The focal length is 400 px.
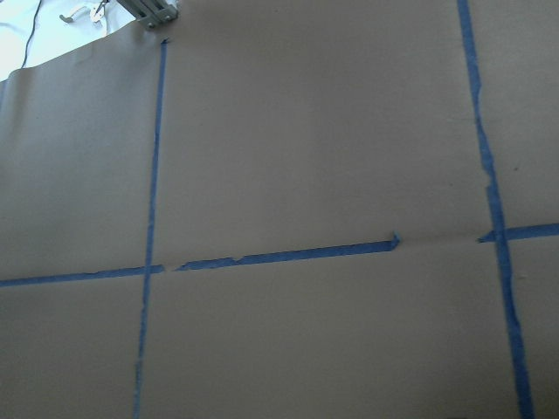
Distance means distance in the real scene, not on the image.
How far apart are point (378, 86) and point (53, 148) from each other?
1.724ft

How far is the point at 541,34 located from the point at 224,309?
417 millimetres

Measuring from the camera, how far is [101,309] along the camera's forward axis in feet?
1.717

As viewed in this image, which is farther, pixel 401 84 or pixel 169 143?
pixel 169 143

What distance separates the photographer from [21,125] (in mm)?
714

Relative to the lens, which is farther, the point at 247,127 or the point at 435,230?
the point at 247,127

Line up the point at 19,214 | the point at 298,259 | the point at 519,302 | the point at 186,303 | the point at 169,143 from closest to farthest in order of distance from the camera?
1. the point at 519,302
2. the point at 298,259
3. the point at 186,303
4. the point at 169,143
5. the point at 19,214

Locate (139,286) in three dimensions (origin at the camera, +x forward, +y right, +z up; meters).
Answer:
(0.506, -0.177, -0.099)

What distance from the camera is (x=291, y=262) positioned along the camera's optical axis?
1.400ft

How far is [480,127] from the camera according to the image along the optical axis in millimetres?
379

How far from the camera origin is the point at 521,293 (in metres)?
0.331

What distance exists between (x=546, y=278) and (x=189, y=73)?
48.5 cm

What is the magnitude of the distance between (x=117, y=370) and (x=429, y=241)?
39.0 cm

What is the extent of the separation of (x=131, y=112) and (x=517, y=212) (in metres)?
0.514

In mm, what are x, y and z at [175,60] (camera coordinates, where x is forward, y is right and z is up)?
(584, -151, 214)

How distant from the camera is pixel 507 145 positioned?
36.4 centimetres

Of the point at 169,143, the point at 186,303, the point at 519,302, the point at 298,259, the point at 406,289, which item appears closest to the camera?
the point at 519,302

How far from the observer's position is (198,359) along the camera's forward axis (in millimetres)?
444

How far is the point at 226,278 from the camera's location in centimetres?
45.5

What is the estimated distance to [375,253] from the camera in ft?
1.283

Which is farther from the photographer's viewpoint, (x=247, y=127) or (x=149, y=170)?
(x=149, y=170)

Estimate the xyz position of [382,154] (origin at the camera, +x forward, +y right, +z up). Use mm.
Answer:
(414, 104, 55)

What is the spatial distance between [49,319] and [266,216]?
0.355 m
